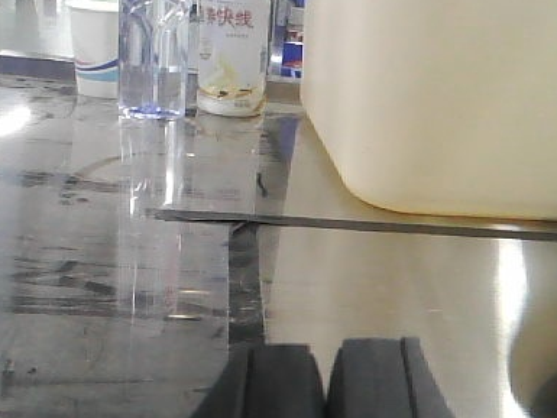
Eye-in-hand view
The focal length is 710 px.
Which lies at a shorter distance from the camera: the point at (84, 58) or the point at (449, 10)? Answer in a sentence.
Between the point at (84, 58) and the point at (449, 10), the one more in the foreground is the point at (449, 10).
Tell me how far into the scene the small milky-white bottle at (233, 13) sits, measured from the camera. Use meters. Roughly is fine. Answer in a sentence.
From where the picture was taken, the small milky-white bottle at (233, 13) is about 0.64m away.
How far into the scene is the point at (450, 224), counting from the camera? Use meters. Roughly is fine. Answer in a sentence.
The point at (450, 224) has a depth from the camera of 0.46m.
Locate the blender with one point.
I don't see the blender anywhere in the frame.
